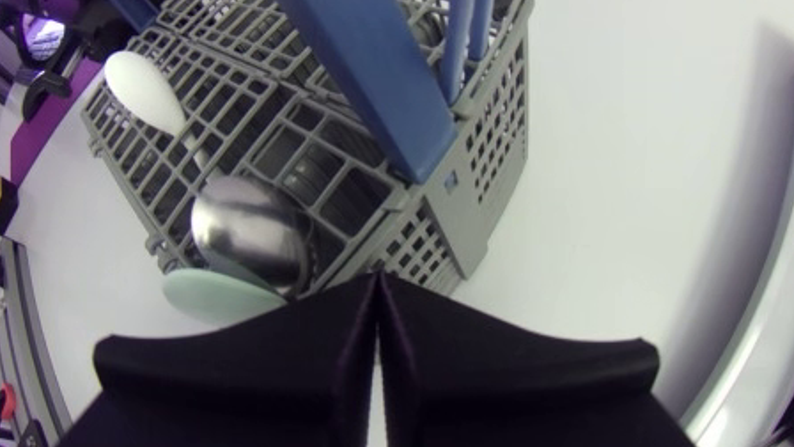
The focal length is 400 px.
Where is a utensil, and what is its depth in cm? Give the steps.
Pixel: (247, 222)
Endpoints: (241, 266), (274, 189)
Size in pixels = sqrt((274 - 241)^2 + (266 - 189)^2) = 84 px
True size ≈ 1.9 cm
Depth = focal length * true size / size in pixels = 400 * 1.9 / 84 = 9.0 cm
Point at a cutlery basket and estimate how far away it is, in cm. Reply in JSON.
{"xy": [279, 132], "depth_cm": 11.7}
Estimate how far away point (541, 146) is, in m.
0.226
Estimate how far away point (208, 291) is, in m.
0.074
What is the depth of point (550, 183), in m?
0.214
